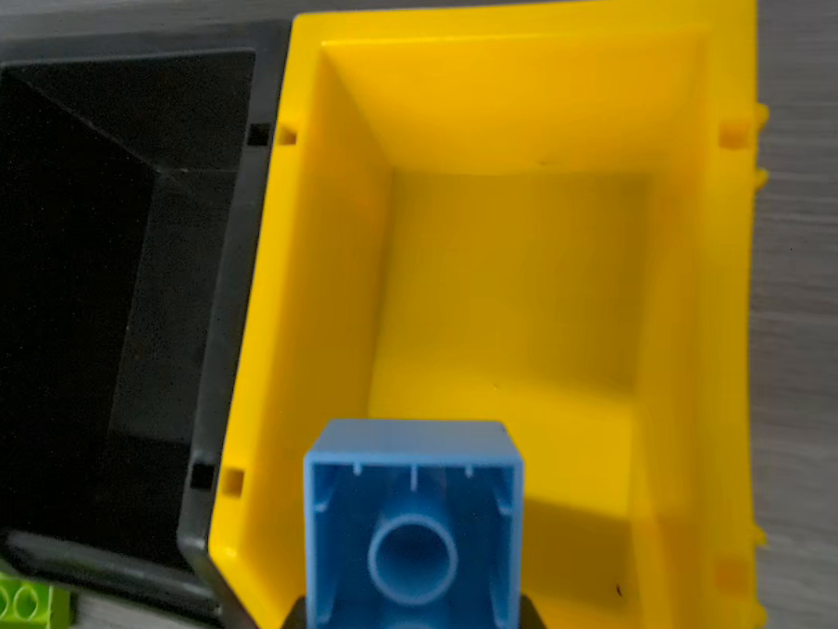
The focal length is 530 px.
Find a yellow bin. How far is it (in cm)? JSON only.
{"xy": [702, 335], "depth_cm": 11.1}
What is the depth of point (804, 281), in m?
0.181
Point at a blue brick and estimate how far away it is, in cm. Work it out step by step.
Position in the image: (415, 497)
Edges: (304, 602), (519, 602)
Span in pixels = 519 - 304 = 215 px
Real span ≈ 3.1 cm
Distance = focal length · real span / span in pixels = 530 · 3.1 / 215 = 7.6 cm
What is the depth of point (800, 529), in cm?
16.9
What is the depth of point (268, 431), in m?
0.135
